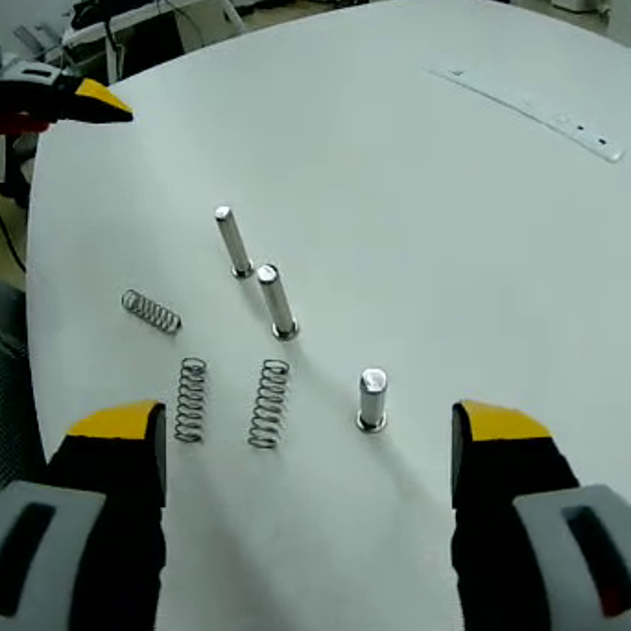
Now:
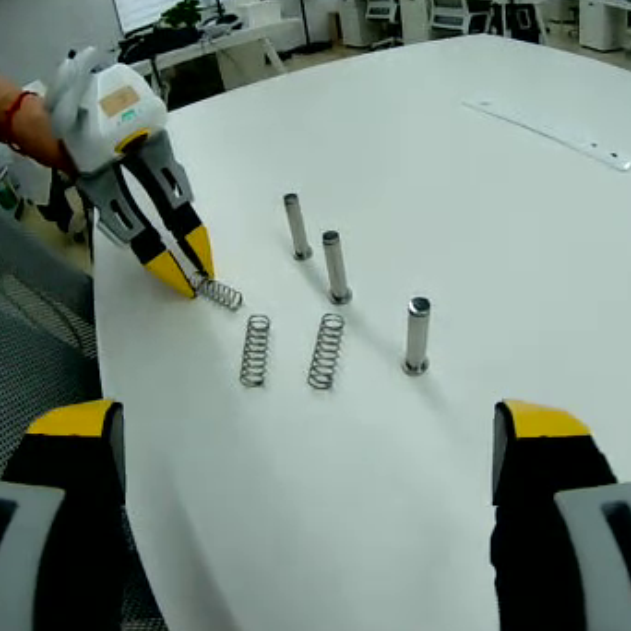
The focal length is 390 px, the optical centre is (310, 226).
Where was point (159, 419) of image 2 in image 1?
hidden
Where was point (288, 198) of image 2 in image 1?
[223, 217]
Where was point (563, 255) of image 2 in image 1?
[546, 274]
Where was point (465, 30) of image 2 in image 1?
out of view
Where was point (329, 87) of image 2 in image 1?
[284, 52]
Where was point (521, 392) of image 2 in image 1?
hidden
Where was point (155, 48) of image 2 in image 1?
[110, 10]
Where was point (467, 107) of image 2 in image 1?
[437, 78]
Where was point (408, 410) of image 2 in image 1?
[362, 475]
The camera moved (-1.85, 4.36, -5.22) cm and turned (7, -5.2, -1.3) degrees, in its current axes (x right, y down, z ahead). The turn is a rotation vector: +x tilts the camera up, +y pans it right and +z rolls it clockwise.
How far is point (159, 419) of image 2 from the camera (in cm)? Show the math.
Match in image 1: hidden, so can't triangulate
Depth ≈ 22.1 cm
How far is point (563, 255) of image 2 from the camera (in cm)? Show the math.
Match in image 1: (546, 274)
Lens distortion: too large to triangulate
Depth ≈ 27.7 cm
